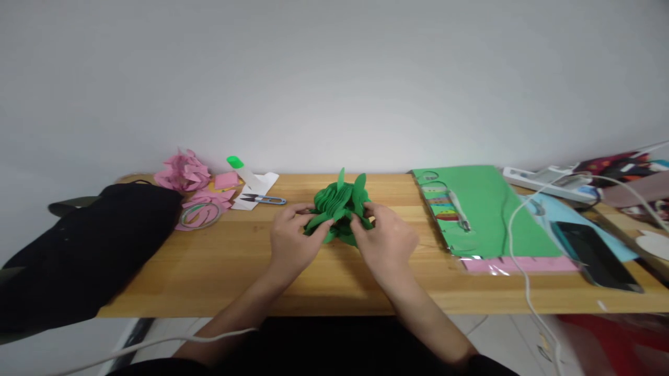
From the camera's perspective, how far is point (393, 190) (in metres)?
0.440

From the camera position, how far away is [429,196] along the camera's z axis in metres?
0.406

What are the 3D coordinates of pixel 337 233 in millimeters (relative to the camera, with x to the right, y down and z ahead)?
(9, 105, 293)

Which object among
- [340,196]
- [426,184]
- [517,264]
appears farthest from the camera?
[426,184]

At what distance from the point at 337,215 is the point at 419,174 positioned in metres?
0.318

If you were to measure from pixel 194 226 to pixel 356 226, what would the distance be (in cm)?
36.6

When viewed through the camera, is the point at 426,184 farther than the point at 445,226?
Yes

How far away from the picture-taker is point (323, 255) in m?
0.315

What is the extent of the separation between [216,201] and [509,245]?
633 mm

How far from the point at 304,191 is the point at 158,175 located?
1.067ft

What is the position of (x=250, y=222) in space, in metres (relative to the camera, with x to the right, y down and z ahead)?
(-0.185, 0.101, 0.371)

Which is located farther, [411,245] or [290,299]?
[290,299]

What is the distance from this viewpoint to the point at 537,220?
14.07 inches

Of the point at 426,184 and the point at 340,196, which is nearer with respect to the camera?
the point at 340,196

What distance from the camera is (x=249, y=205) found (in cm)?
39.9

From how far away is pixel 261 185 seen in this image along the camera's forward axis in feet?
1.356

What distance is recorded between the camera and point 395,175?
1.574 feet

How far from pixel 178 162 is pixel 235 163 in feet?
0.494

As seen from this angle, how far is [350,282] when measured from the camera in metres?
0.293

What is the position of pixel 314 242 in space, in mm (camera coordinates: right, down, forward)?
(-23, 94, 215)

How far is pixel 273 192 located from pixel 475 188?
0.503m

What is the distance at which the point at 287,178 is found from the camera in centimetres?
45.6

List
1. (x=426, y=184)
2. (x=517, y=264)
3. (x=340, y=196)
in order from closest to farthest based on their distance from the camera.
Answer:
(x=340, y=196) → (x=517, y=264) → (x=426, y=184)
